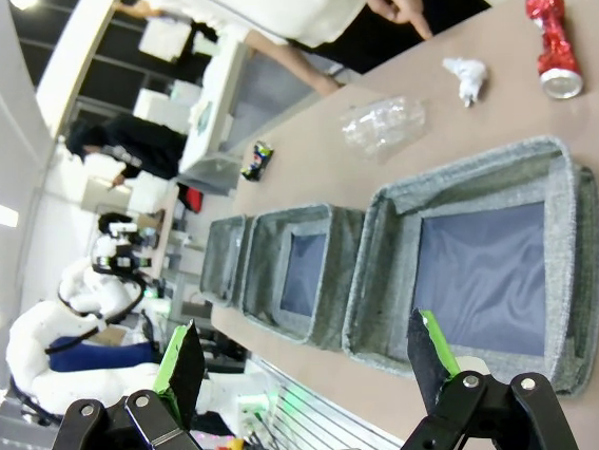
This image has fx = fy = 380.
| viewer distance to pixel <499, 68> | 17.0 in. |
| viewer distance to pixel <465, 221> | 16.9 in. |
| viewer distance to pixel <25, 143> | 134.1 in. |
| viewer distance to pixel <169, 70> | 167.0 in. |
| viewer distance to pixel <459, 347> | 15.5 in. |
